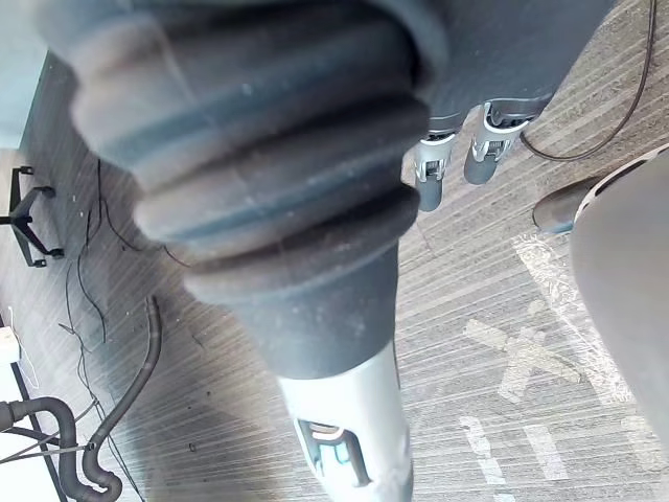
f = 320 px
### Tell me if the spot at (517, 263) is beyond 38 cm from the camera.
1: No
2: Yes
2

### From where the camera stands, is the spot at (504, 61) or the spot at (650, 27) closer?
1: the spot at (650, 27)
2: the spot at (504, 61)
2

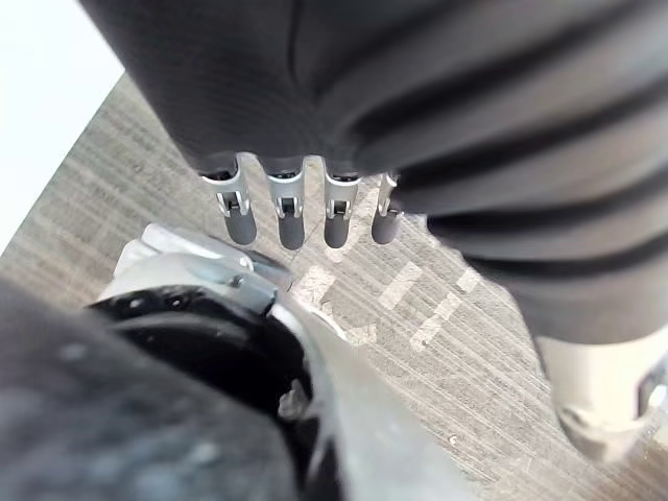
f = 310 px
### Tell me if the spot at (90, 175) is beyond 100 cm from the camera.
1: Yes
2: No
2

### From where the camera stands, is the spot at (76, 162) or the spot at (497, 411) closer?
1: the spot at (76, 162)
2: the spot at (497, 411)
1

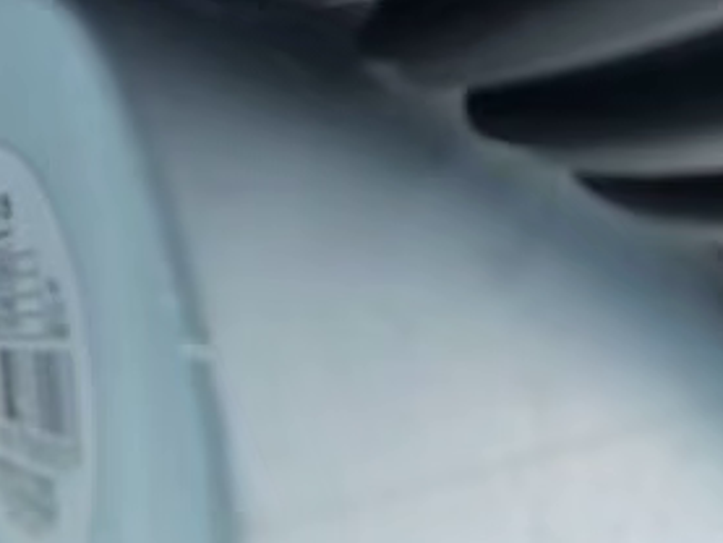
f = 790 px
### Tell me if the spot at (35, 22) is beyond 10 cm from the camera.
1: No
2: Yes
1

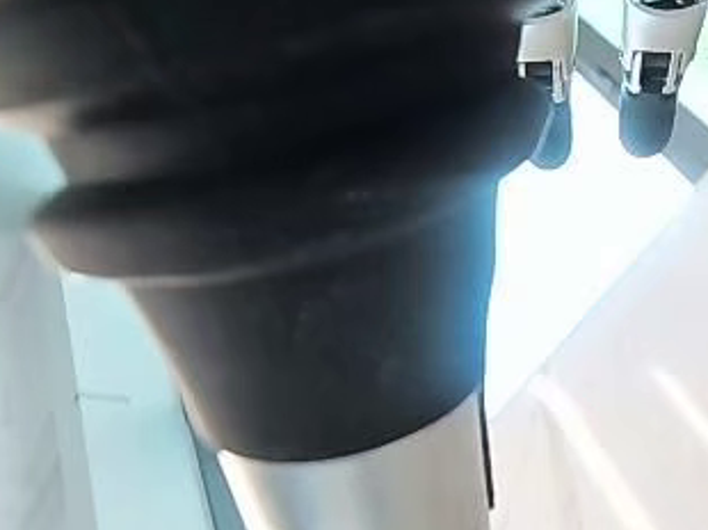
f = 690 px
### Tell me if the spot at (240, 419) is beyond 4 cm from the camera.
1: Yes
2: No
1

